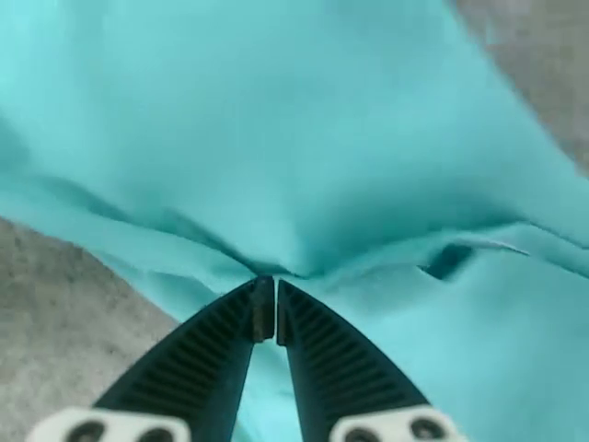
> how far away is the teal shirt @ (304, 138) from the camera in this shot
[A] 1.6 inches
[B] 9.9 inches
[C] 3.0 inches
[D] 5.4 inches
[D]
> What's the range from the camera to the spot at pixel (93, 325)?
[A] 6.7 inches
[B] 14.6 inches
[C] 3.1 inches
[A]
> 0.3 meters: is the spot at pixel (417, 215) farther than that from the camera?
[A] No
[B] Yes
[A]
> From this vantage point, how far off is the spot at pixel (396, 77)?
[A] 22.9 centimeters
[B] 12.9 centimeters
[B]
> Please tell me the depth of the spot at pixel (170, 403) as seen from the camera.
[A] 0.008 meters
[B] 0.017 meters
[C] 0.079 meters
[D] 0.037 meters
[C]
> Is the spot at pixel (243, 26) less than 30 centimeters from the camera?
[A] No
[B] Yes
[B]
